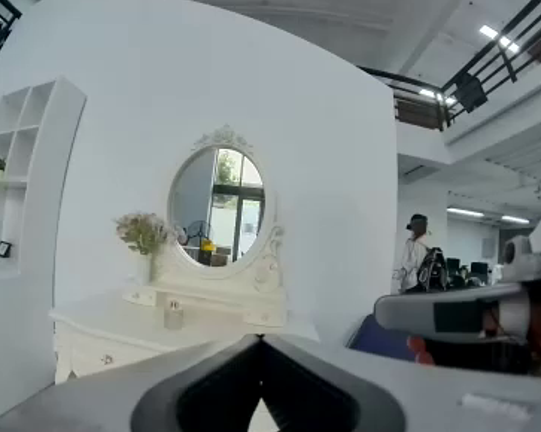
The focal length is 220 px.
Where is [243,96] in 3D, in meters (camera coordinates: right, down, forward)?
(-0.129, -0.612, 1.055)

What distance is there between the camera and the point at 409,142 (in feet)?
9.141

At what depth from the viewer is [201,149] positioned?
1.000 metres

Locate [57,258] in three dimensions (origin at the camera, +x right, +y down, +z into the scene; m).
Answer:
(-1.250, 0.255, 0.986)

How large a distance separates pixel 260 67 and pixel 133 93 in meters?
0.753

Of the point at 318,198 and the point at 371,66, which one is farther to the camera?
the point at 371,66

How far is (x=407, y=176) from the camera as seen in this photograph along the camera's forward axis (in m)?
3.666

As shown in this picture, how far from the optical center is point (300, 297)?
96.3 centimetres

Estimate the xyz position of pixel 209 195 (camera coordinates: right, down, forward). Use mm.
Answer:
(-288, -96, 1031)

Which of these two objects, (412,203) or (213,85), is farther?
(412,203)

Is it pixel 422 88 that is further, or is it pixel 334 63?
pixel 422 88

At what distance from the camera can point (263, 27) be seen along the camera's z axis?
112.9 cm

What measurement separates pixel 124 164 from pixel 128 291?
2.172 feet

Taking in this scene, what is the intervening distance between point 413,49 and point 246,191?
4117 mm

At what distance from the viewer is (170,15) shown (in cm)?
115.8

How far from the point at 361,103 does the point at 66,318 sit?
160.4cm

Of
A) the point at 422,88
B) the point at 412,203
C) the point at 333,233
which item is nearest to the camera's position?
the point at 333,233

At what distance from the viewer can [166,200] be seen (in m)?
0.973

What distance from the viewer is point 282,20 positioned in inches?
121.30

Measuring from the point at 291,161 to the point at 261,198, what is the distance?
221mm

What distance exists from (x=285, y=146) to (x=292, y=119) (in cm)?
15.3

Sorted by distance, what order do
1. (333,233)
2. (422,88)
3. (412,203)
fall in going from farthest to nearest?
(412,203), (422,88), (333,233)

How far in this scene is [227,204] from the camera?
102.7 cm
